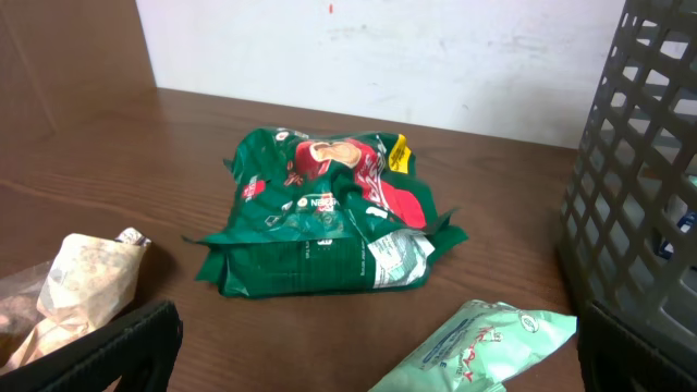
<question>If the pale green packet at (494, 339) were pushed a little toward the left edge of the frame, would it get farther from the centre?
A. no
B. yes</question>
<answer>A</answer>
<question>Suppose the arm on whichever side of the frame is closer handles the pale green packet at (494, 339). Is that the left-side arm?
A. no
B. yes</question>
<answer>A</answer>
